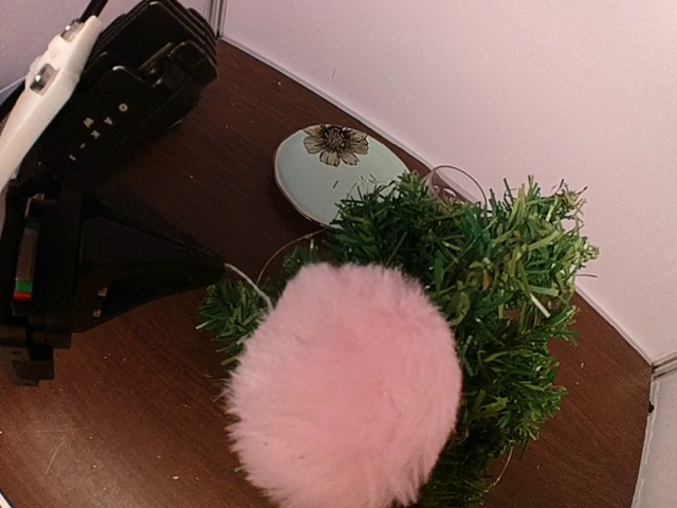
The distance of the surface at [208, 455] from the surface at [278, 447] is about twenty-nine centimetres.
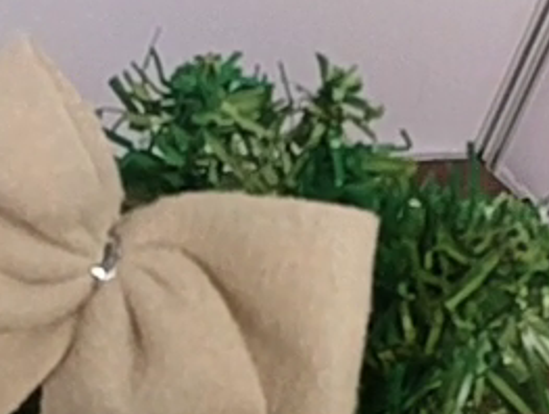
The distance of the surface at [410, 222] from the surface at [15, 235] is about eight centimetres.
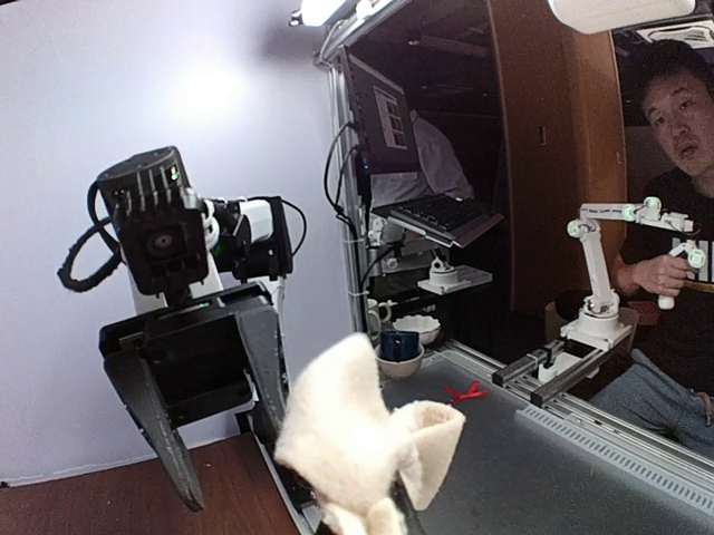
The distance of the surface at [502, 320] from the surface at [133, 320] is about two hundred ninety-nine centimetres.
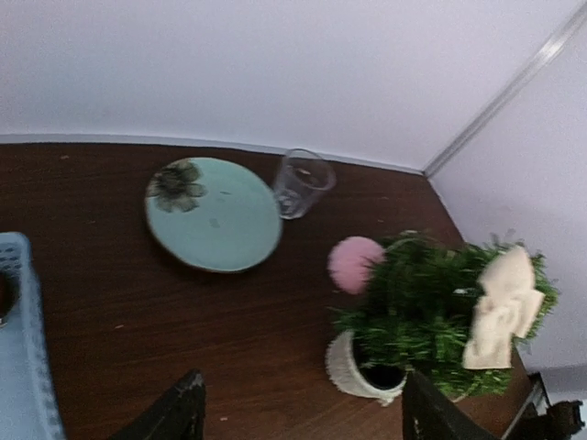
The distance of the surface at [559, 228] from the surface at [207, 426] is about eighty-five centimetres.
